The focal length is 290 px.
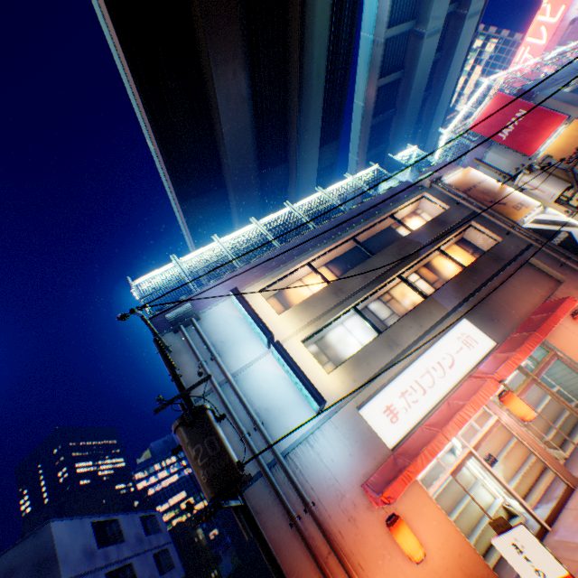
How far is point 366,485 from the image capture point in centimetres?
799

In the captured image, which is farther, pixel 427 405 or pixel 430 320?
pixel 430 320

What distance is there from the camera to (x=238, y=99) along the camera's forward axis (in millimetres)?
19516

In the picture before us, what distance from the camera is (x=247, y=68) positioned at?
1853 cm

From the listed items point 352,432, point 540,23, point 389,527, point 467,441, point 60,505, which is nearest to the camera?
point 389,527

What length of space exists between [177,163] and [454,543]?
2491cm

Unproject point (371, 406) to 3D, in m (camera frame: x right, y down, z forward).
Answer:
(2.79, 3.98, 9.76)

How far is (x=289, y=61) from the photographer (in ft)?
69.2

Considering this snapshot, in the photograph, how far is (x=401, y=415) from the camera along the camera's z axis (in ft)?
31.4

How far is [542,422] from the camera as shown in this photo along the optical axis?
11016mm

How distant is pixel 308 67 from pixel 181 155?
11302 millimetres

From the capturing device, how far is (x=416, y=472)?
25.1ft

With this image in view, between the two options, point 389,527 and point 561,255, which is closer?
point 389,527

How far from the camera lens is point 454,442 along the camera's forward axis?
10.5m

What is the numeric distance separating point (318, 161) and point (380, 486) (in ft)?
94.7

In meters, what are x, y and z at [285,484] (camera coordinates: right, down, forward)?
(-0.09, 5.61, 8.29)

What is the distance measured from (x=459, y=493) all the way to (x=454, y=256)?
10.4 m

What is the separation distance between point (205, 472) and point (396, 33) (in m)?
32.5

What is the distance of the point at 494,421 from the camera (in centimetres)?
947

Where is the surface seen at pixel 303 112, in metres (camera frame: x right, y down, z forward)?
(1.20, -14.24, 23.31)

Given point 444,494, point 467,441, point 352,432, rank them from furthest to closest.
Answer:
point 467,441 > point 444,494 > point 352,432

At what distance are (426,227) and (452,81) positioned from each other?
87.5ft

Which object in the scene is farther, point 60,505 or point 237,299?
point 60,505
